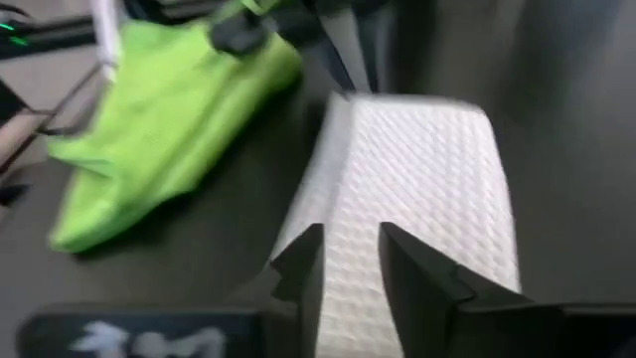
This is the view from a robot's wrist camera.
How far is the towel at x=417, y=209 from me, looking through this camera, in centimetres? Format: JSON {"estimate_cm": 16}
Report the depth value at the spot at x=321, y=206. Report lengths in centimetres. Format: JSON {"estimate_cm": 18}
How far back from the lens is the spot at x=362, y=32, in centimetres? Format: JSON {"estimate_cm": 22}
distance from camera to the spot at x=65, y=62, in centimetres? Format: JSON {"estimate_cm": 255}
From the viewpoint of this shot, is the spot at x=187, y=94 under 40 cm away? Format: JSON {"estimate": true}
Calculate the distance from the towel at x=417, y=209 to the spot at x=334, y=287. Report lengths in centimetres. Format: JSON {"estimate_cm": 6}
